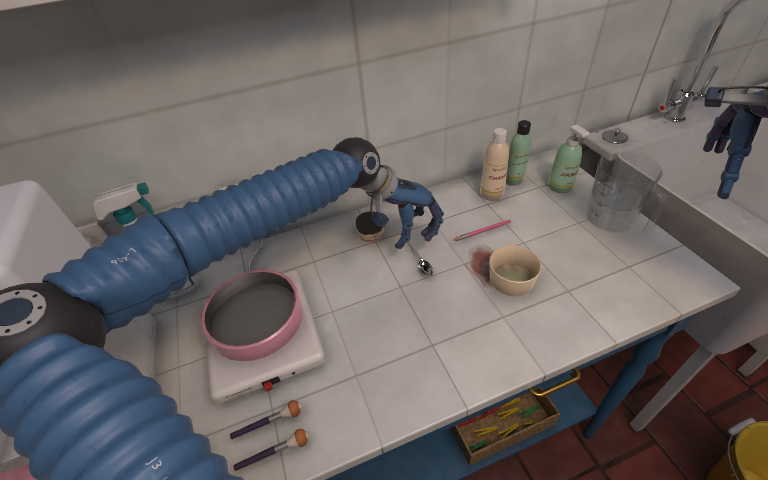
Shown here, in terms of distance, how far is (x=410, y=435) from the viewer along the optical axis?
0.652 meters

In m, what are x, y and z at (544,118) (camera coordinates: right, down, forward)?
(0.425, -0.322, 1.092)

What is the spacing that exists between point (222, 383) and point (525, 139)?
82.7 centimetres

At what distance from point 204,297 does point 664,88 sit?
4.442 feet

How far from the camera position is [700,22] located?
1077 millimetres

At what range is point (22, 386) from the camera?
0.338 metres

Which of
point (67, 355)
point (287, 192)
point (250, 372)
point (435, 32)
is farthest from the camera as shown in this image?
point (435, 32)

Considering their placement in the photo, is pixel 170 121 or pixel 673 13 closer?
pixel 170 121

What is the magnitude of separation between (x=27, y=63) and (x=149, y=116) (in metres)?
0.171

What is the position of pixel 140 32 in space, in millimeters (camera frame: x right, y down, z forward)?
(-385, -328, 652)

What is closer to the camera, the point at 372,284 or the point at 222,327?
the point at 222,327

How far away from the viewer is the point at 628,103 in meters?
1.175

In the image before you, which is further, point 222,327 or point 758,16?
point 758,16

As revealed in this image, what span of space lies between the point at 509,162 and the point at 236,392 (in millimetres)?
794

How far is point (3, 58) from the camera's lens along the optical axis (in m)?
0.611

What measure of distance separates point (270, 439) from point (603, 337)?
1.977ft

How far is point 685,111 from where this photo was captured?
46.10 inches

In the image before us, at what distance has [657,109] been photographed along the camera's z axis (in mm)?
1239

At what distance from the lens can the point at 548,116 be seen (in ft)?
3.584

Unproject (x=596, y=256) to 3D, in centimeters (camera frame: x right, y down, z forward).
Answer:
(45.4, 3.5, 88.2)

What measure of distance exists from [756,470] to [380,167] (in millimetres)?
1543

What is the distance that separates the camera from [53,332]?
376mm

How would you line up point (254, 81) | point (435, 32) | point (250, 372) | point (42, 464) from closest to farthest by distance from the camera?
point (42, 464) < point (250, 372) < point (254, 81) < point (435, 32)
